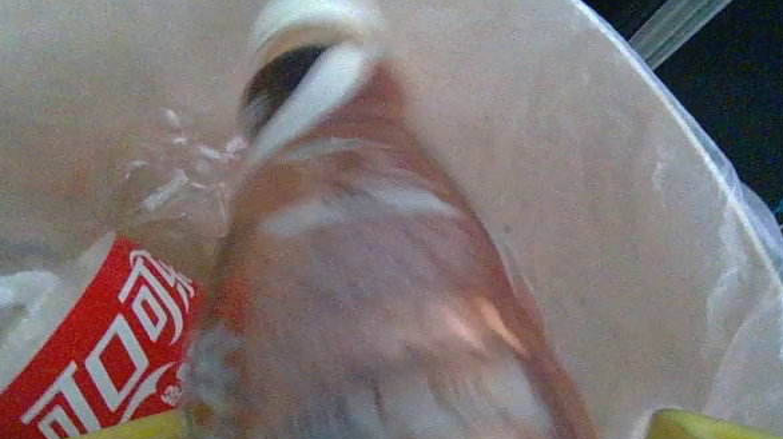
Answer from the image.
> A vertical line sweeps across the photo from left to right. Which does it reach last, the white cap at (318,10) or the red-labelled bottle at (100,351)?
the white cap
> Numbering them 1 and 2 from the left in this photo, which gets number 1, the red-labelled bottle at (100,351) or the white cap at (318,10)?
the red-labelled bottle
